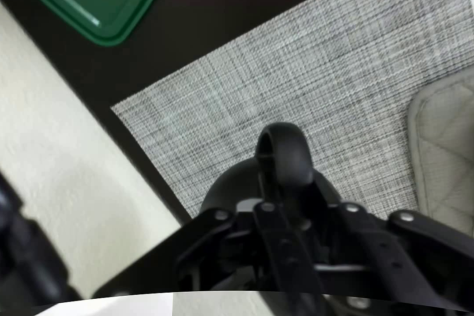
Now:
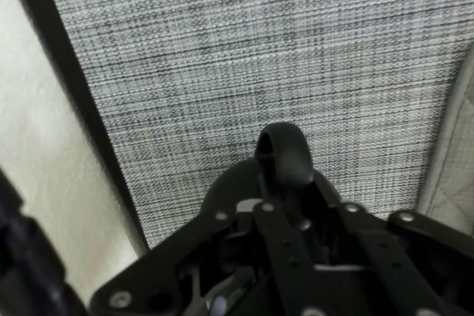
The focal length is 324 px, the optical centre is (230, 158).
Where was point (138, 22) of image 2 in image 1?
[195, 151]
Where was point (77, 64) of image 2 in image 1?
[166, 182]
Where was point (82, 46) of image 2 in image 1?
[166, 172]
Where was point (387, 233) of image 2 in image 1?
on the gripper
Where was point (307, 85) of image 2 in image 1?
hidden
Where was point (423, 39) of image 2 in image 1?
[373, 111]
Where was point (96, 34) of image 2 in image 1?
[173, 164]
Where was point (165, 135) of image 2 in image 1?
hidden
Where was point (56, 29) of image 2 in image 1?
[150, 167]
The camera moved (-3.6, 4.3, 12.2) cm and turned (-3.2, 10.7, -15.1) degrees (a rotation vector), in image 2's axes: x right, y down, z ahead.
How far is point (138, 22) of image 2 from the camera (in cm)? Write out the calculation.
Same point in image 1: (195, 151)
Lens distortion: small
Corrected for the turn = (195, 151) rotated by (3.2, -10.7, 15.1) degrees = (138, 115)
Disparity in y = 115 - 22 = 93 px
Pixels from centre = 115 - 158 = -43 px
Depth = (focal length * move down - pixels from centre * move ahead) / disparity = (324 * 4.3 - (-43) * 12.2) / 93 = (1393.2 - (-524.6)) / 93 = 1917.8 / 93 = 20.6 cm
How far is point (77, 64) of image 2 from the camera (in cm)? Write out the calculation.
Same point in image 1: (166, 182)
Lens distortion: small
Corrected for the turn = (166, 182) rotated by (3.2, -10.7, 15.1) degrees = (99, 138)
Disparity in y = 138 - 64 = 74 px
Pixels from centre = 138 - 158 = -20 px
Depth = (focal length * move down - pixels from centre * move ahead) / disparity = (324 * 4.3 - (-20) * 12.2) / 74 = (1393.2 - (-244)) / 74 = 1637.2 / 74 = 22.1 cm
